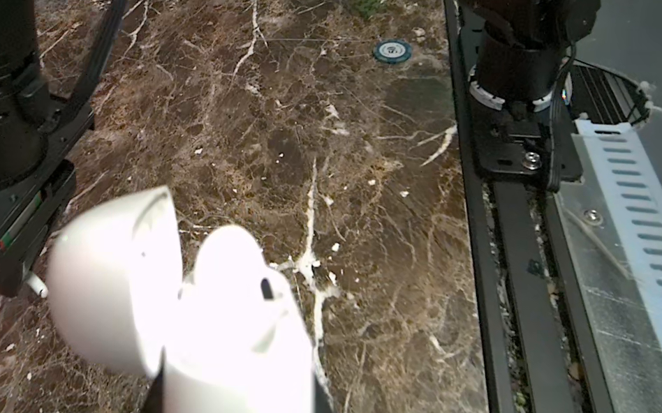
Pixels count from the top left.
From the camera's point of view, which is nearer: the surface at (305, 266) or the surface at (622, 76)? The surface at (305, 266).
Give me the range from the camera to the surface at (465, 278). 35.8 centimeters.
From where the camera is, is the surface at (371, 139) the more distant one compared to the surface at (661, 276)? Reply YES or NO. YES.
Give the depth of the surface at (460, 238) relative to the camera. 37.6 centimeters.
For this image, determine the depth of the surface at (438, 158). 42.4 centimeters.
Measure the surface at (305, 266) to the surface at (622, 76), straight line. 34.2 centimeters.
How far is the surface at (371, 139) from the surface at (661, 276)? 20.8 centimeters.
